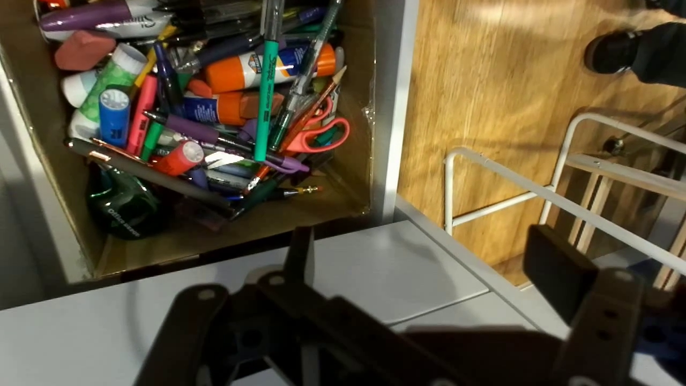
### What's the range from the camera to the orange glue stick at pixel (230, 74) (cm)? Leave out the unit.
30.0

### For this image, determine the depth of the cardboard box at pixel (356, 177). Answer in cm. Leave out the unit.
37.2

### Tell me the distance between the dark green tape dispenser at pixel (123, 206) and the spot at (330, 249). Answer in cm. Leave out the unit.
16.2

### From where this photo was taken, how far away is the spot at (619, 62) (cm)? Leave out the unit.
103.9

### the dark green tape dispenser at pixel (123, 206) or the spot at (540, 146) nearer to camera
dark green tape dispenser at pixel (123, 206)

### Is the teal marker at pixel (265, 102) nearer the camera than the spot at (647, 143), or is it the reverse?
teal marker at pixel (265, 102)

### Please tell me the depth of the spot at (633, 73) as seen from the camera. Answer in cm. Leave out the unit.
117.7

